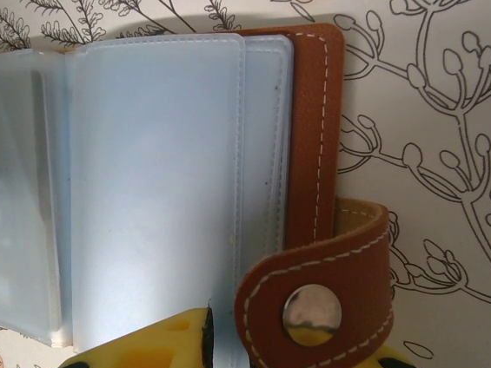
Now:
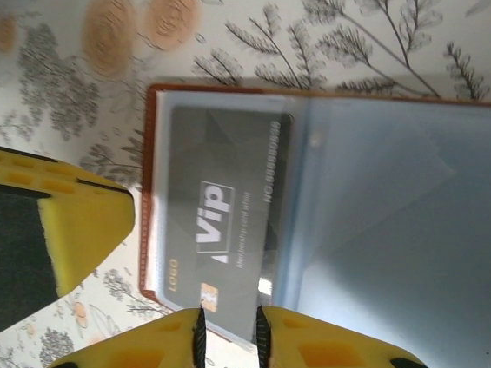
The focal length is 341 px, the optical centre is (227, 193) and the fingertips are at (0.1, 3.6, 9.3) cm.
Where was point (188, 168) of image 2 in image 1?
out of view
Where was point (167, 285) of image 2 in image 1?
out of view
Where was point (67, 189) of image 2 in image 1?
out of view
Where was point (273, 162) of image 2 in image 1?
[32, 125]
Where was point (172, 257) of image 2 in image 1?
out of view
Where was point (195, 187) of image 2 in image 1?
out of view
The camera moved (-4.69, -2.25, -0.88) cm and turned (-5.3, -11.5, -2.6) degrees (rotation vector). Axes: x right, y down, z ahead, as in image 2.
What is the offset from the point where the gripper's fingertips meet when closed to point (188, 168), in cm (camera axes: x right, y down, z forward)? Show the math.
In image 1: out of view, so can't triangulate
Estimated depth ≈ 13.7 cm
Right of the camera = (x - centre x) * depth / focal length = (188 - 227) * 13.7 / 341 = -1.6 cm
Down from the camera = (y - centre y) * depth / focal length = (168 - 193) * 13.7 / 341 = -1.0 cm
From the fingertips = (right, down, depth) - fingertips = (-1.6, -1.0, 13.7) - (0.1, 3.6, 9.3) = (-1.7, -4.6, 4.4) cm
Between the fingers? no
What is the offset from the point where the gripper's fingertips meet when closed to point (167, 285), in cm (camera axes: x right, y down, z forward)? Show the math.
In image 1: out of view, so can't triangulate
Estimated depth ≈ 15.4 cm
Right of the camera = (x - centre x) * depth / focal length = (167 - 227) * 15.4 / 341 = -2.7 cm
Down from the camera = (y - centre y) * depth / focal length = (285 - 193) * 15.4 / 341 = 4.2 cm
From the fingertips = (right, down, depth) - fingertips = (-2.7, 4.2, 15.4) - (0.1, 3.6, 9.3) = (-2.8, 0.6, 6.1) cm
Between the fingers? no
